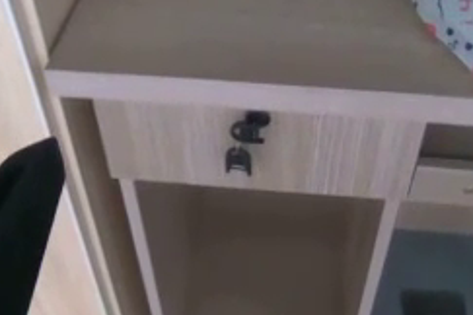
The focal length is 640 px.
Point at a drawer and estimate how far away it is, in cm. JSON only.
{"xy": [329, 154], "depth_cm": 57.5}
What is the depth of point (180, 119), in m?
0.55
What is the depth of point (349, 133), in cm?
55.2
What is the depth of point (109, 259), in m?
0.75
